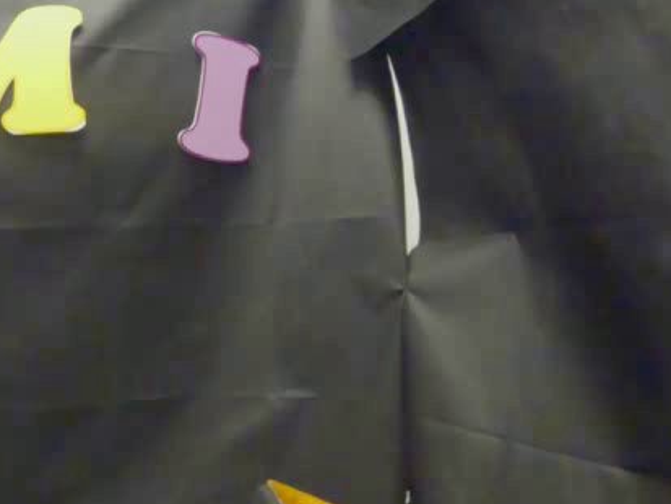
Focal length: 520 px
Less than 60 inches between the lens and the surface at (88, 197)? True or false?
true
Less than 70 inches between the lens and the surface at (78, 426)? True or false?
true
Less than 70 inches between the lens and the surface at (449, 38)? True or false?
true
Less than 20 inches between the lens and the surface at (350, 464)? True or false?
false
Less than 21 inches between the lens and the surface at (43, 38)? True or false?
false
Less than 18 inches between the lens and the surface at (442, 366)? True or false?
false
